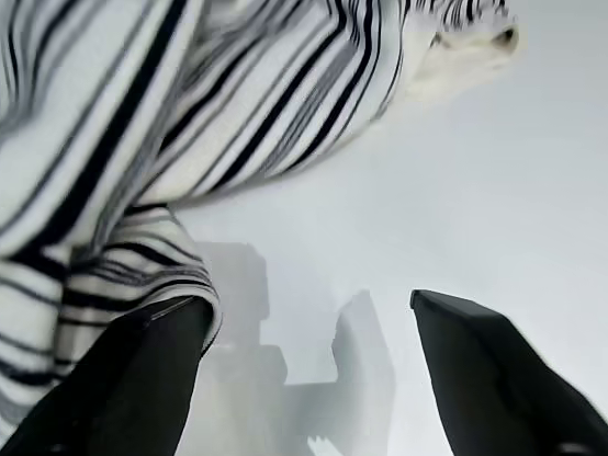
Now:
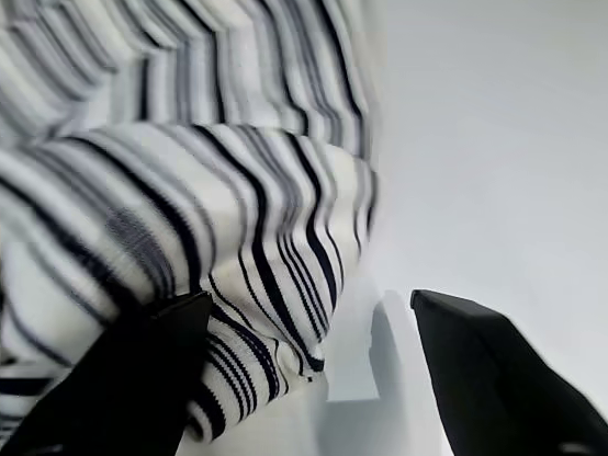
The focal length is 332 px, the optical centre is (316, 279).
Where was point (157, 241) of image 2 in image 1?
moved
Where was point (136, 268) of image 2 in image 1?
moved
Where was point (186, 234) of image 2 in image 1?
moved
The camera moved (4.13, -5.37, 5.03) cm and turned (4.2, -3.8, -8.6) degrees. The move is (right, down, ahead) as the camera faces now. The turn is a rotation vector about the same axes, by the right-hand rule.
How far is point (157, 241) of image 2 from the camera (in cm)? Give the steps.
Same point in image 1: it moved, so can't triangulate
Depth by eye ≈ 8.4 cm
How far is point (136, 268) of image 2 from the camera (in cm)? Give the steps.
Same point in image 1: it moved, so can't triangulate
Depth by eye ≈ 8.0 cm
